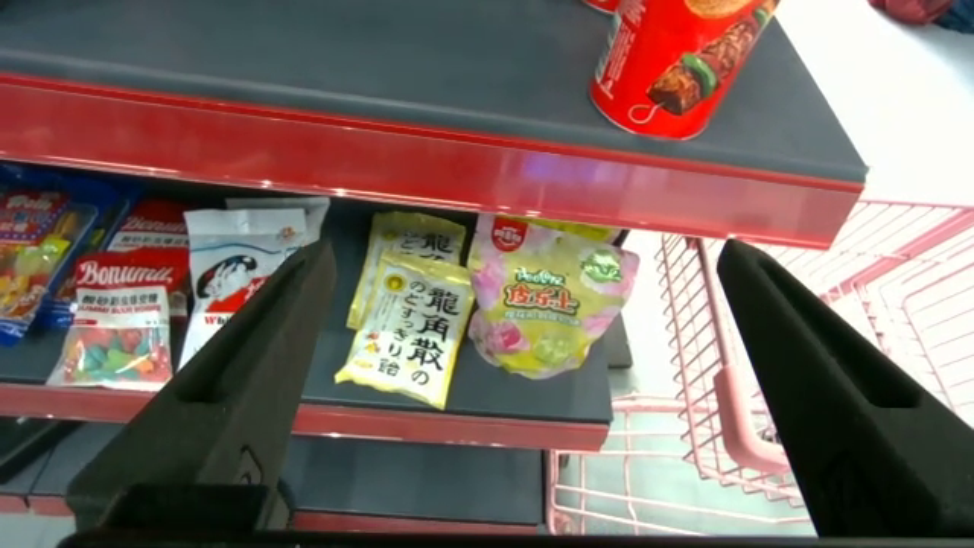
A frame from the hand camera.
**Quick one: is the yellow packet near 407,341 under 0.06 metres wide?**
No.

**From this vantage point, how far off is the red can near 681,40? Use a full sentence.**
The camera is separated from the red can near 681,40 by 0.217 metres.

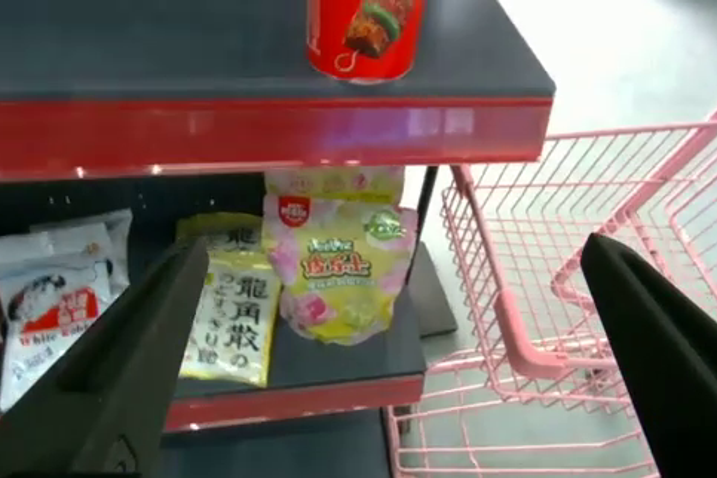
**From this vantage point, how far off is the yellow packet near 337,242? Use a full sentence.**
The camera is separated from the yellow packet near 337,242 by 0.546 metres.

